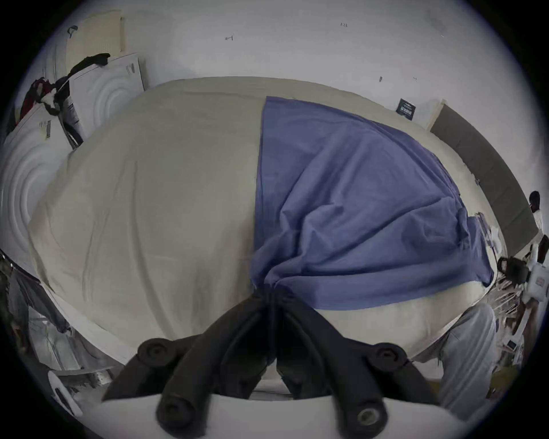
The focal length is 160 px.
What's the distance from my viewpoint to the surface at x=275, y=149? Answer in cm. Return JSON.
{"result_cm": 23.0}
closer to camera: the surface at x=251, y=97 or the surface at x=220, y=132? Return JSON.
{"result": "surface at x=220, y=132"}
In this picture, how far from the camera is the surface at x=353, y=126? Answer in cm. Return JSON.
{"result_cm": 30.7}
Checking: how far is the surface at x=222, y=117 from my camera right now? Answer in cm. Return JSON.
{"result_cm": 28.4}
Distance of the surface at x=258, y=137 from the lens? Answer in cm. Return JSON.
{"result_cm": 24.7}
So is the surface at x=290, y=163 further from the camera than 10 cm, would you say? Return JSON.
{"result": true}
